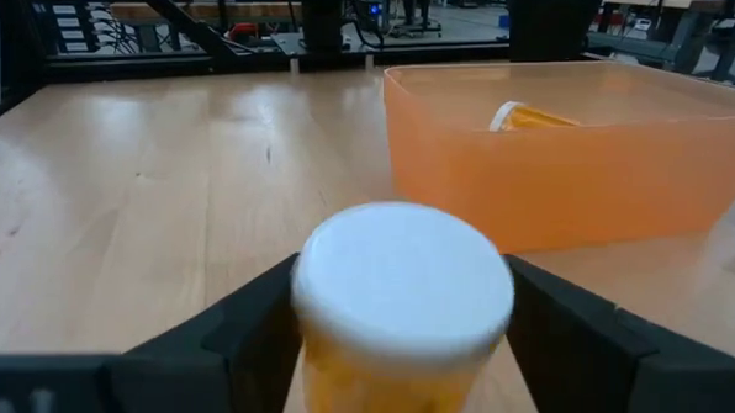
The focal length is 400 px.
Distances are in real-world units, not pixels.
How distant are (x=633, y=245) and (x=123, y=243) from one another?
263 millimetres

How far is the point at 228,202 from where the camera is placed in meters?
0.239

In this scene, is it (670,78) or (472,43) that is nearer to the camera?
(670,78)

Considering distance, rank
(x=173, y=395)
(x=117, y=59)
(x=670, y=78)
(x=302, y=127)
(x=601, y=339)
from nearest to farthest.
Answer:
(x=173, y=395) → (x=601, y=339) → (x=670, y=78) → (x=302, y=127) → (x=117, y=59)

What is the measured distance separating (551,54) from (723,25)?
10.996ft

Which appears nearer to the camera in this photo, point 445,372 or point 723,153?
point 445,372

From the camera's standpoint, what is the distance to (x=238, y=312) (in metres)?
0.069

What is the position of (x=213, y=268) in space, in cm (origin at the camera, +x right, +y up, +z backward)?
(-7.1, -2.9, -18.5)

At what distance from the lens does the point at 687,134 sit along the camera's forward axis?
17.6 cm

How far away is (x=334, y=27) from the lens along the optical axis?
549 millimetres

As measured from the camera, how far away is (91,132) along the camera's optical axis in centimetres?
34.0

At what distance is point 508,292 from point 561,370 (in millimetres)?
18

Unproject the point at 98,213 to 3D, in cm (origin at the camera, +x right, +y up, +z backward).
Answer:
(-15.4, -0.4, -22.7)

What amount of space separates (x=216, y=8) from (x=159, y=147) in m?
1.557

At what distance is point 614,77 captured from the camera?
10.91 inches

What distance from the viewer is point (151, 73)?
49.8 cm

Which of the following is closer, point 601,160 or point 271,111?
point 601,160

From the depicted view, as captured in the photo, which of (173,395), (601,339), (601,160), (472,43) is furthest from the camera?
(472,43)

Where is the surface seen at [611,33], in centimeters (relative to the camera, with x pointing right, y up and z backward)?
(203.4, 144.1, -323.7)

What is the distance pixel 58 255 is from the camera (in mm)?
193

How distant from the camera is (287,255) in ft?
0.627

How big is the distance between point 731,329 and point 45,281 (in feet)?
0.954

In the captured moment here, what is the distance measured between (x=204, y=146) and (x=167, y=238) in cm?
13.0
